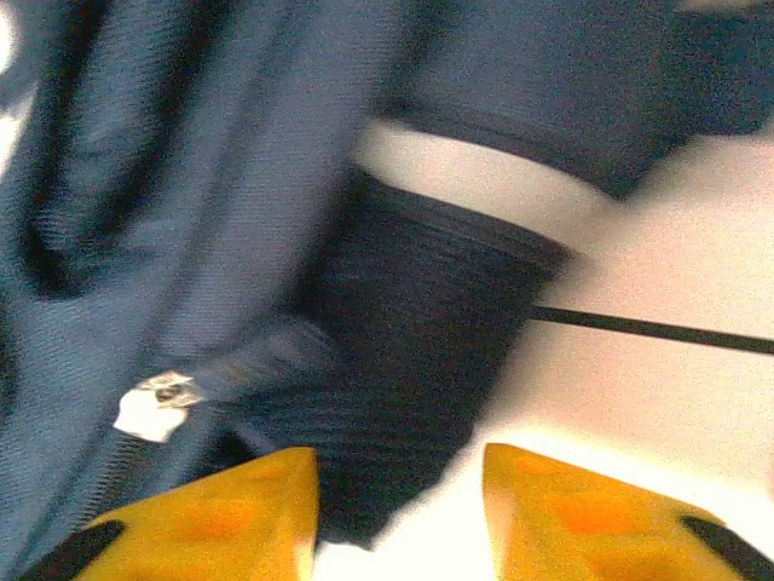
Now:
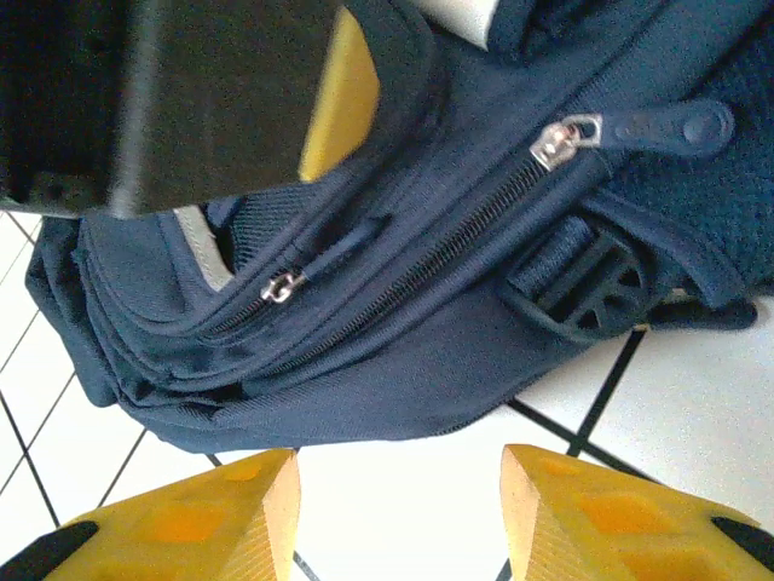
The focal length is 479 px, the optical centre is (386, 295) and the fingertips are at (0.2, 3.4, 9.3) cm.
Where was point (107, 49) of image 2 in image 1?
out of view
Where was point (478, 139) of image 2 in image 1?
[50, 413]
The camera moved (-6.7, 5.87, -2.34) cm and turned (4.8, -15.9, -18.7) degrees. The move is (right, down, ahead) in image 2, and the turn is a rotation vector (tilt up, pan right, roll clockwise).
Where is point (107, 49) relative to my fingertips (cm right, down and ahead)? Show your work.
Match in image 1: out of view, so can't triangulate
Estimated depth ≈ 7.8 cm
Right of the camera = (x - centre x) * depth / focal length = (107 - 386) * 7.8 / 479 = -4.5 cm
Down from the camera = (y - centre y) * depth / focal length = (49 - 295) * 7.8 / 479 = -4.0 cm
From the fingertips = (right, down, depth) - fingertips = (-4.5, -4.0, 7.8) - (0.2, 3.4, 9.3) = (-4.7, -7.4, -1.5) cm
Between the fingers? no
